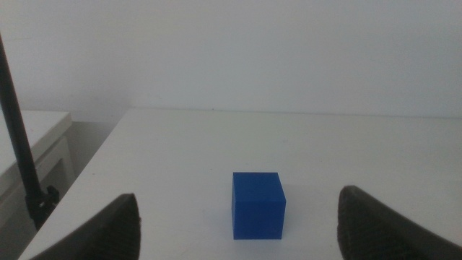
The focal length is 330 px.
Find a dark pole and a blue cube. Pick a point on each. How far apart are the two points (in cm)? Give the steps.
Dark pole: at (18, 137), depth: about 43.9 cm
Blue cube: at (258, 204), depth: about 32.0 cm
Gap in the image plane: about 31.8 cm
Depth gap = 43.9 - 32.0 = 11.9 cm
Distance = sqrt(gap in the image plane^2 + depth gap^2) = sqrt(31.8^2 + 11.9^2) = 34.0 cm
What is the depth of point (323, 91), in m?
0.623
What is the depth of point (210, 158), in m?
0.494
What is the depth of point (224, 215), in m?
0.382
